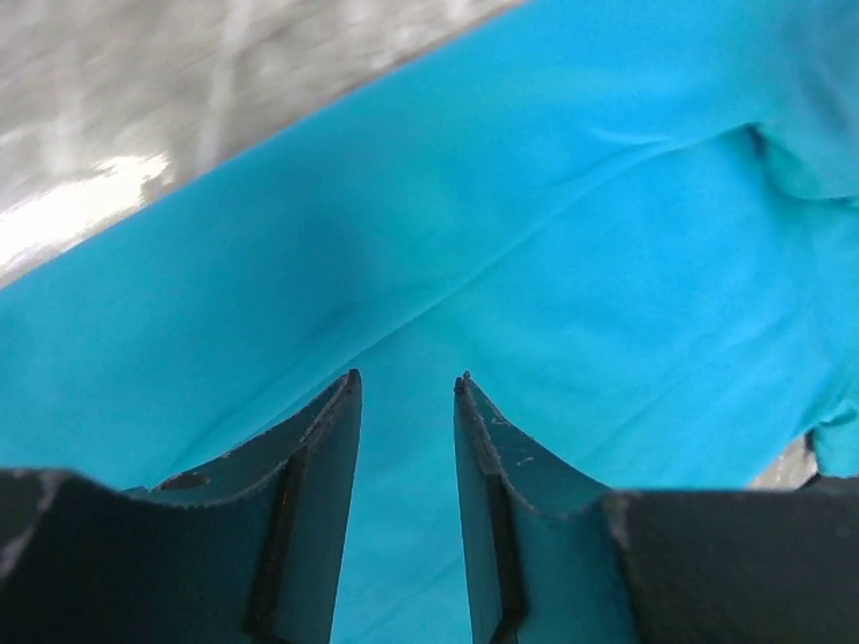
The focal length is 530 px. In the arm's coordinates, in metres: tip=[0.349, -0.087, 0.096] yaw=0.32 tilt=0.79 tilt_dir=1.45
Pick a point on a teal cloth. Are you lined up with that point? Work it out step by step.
Teal cloth: at (588, 208)
Going straight down, the gripper lands at: (338, 334)
Gap right in the image ≈ 0.127 m
Gap up in the image ≈ 0.055 m
Image right, in the arm's axes = (cos(yaw), sin(yaw)) = (cos(0.32), sin(0.32)) = (0.949, 0.315)
Image up, in the arm's axes = (-sin(yaw), cos(yaw)) = (-0.315, 0.949)
Move = gap right × image right + gap up × image up = 0.127 × (0.949, 0.315) + 0.055 × (-0.315, 0.949) = (0.103, 0.092) m
Target = tip + move = (0.349, -0.087) + (0.103, 0.092) = (0.452, 0.005) m
Length of the move = √(0.103² + 0.092²) = 0.138 m
Lined up (within 0.02 m)? 0.138 ≥ 0.02, so no
